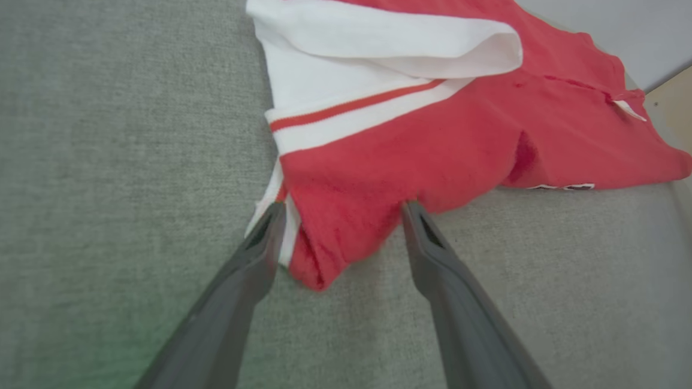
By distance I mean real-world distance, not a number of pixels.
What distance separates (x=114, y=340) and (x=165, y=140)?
6.0 centimetres

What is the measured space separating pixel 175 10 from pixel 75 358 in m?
0.127

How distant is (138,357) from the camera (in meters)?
0.076

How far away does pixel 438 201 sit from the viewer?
12.5 centimetres

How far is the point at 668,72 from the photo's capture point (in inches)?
29.56

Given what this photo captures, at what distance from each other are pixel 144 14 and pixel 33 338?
11.5 cm

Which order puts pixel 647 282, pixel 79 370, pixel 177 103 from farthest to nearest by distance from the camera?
1. pixel 647 282
2. pixel 177 103
3. pixel 79 370

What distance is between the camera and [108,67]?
9.6 centimetres

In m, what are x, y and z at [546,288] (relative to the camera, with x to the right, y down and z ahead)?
(0.102, 0.048, 0.153)

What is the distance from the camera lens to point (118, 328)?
0.076m

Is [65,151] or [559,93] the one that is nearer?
[65,151]

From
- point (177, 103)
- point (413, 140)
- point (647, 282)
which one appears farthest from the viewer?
point (647, 282)

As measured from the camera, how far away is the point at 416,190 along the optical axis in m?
0.120

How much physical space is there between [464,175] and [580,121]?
168 millimetres

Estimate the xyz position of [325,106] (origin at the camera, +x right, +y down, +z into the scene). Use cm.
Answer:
(-0.9, -3.7, 12.1)

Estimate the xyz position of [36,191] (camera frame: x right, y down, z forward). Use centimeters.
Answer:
(-8.5, -0.1, 7.7)

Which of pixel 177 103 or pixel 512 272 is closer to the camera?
pixel 177 103

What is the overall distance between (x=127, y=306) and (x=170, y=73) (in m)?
0.080

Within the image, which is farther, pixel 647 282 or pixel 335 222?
pixel 647 282

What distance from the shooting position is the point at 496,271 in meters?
0.141

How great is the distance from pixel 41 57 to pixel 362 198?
0.388 ft

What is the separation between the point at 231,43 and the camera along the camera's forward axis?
121 mm

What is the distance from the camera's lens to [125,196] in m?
0.085
